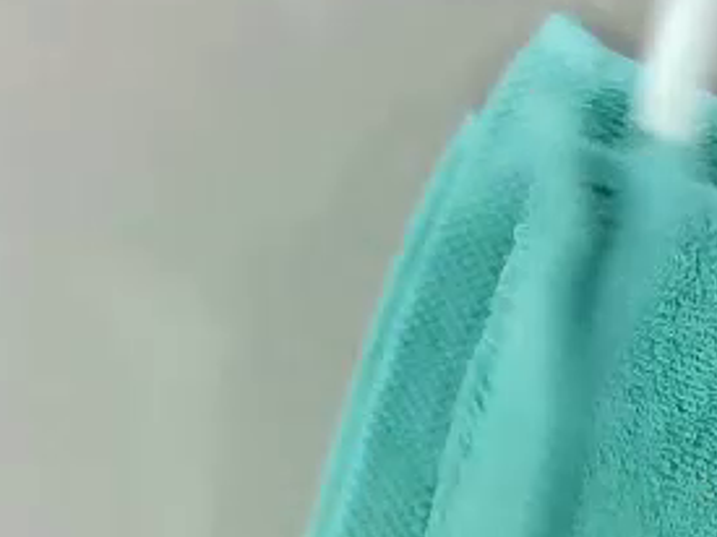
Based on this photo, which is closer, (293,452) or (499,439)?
(499,439)

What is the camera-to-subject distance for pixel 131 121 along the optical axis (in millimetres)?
214

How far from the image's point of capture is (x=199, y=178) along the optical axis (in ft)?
0.696

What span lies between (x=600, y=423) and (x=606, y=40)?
0.079 m

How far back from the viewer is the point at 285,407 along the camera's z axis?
216 millimetres

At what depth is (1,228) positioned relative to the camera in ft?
0.741

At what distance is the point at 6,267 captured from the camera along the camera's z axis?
8.94 inches

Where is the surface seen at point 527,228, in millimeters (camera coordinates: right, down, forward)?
(32, -8, 177)

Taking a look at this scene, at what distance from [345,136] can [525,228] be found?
0.047m

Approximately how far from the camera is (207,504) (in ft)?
0.739

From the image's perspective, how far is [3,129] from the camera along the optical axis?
0.221m

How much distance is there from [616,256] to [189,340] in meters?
0.101

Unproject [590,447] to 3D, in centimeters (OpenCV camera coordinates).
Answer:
(4.2, 3.3, 16.8)

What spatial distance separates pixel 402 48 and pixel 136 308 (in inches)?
3.39

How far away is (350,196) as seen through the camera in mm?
205

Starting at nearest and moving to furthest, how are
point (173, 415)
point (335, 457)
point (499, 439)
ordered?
point (499, 439) < point (335, 457) < point (173, 415)

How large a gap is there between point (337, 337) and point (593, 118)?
7.4 cm

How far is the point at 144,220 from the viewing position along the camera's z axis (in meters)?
0.217

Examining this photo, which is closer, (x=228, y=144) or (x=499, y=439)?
(x=499, y=439)

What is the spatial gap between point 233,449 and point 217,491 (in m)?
0.012

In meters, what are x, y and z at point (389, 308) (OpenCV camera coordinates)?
(0.006, 0.008, 0.191)

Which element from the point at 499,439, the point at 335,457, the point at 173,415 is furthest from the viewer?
the point at 173,415
